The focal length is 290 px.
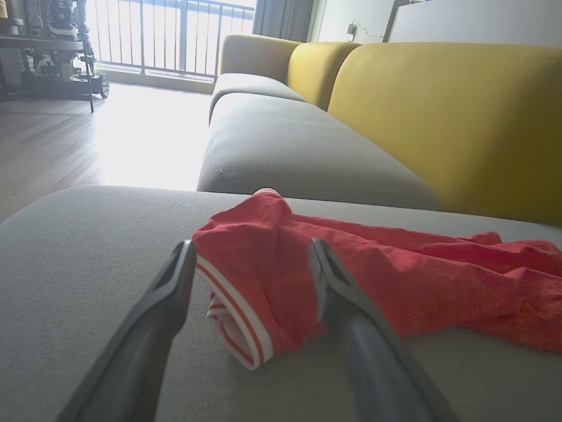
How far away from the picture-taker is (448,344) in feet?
0.793

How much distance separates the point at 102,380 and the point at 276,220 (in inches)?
7.06

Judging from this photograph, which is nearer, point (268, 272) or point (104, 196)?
point (268, 272)

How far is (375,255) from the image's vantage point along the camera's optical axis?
0.748ft

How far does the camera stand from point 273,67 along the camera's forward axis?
268.0 centimetres

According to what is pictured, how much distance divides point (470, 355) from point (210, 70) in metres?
4.022

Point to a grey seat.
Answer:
(297, 152)

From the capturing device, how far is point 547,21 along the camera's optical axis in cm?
88.9

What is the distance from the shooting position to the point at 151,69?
3507mm

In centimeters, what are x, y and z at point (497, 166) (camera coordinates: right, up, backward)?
(47.3, 9.6, -66.7)

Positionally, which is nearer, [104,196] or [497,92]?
[104,196]

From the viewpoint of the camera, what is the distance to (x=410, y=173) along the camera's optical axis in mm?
791

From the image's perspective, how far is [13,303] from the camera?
200 millimetres

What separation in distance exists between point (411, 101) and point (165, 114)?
78.77 inches

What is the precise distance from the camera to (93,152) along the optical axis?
142.0 cm

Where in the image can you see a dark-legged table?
[24,42]

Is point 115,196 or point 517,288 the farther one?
point 115,196

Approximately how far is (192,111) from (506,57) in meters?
2.387

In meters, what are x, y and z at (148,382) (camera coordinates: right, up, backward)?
(-0.030, -0.040, -0.061)

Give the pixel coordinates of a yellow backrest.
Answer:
(461, 117)
